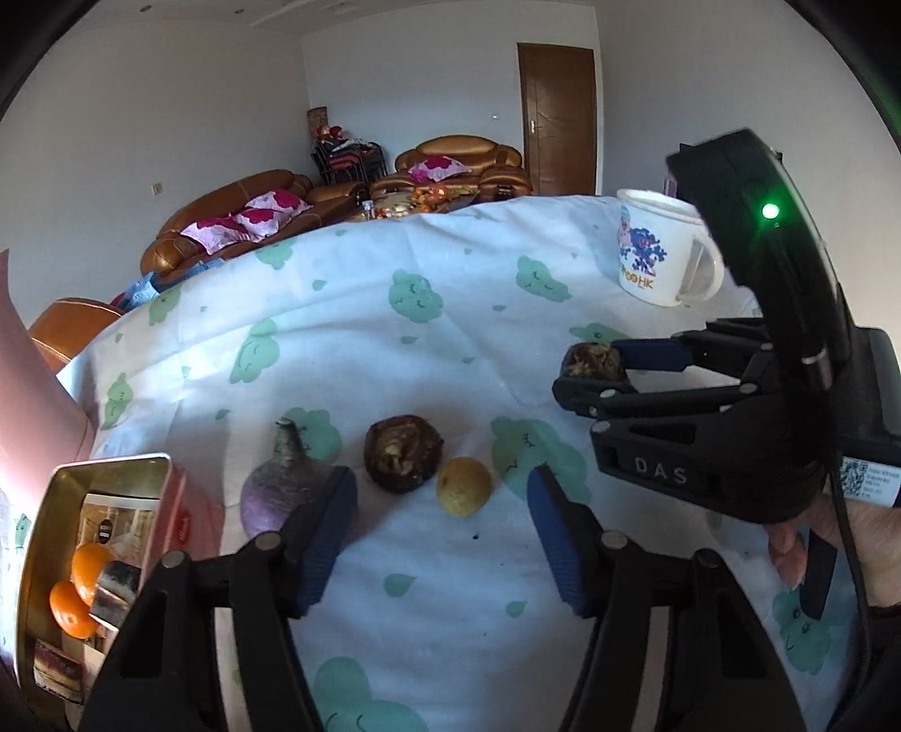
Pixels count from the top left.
Let's figure out how wide the small round golden-brown fruit seen at [464, 481] is. Use inches. Digits only. 1.0
What's the distance from my viewpoint to the small round golden-brown fruit seen at [464, 481]? Use inches. Digits only. 5.6
